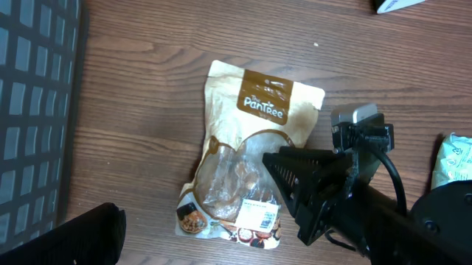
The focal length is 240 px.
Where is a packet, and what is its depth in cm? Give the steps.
Location: (262, 107)
Edge pixels: (224, 238), (268, 76)
Span in pixels = sqrt((268 - 224)**2 + (238 - 76)**2) = 168 px
Physical span ~ 22.0 cm
Distance = focal length * physical span / span in pixels = 240 * 22.0 / 168 = 31.4 cm
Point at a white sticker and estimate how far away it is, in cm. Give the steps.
Location: (258, 212)
Edge pixels: (238, 211), (275, 219)
Span in pixels = sqrt((275 - 238)**2 + (219 - 211)**2) = 38 px
Physical span ~ 4.8 cm
Distance = focal length * physical span / span in pixels = 240 * 4.8 / 38 = 30.3 cm
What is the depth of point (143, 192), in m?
0.322
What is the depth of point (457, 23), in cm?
34.5
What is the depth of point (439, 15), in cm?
34.3
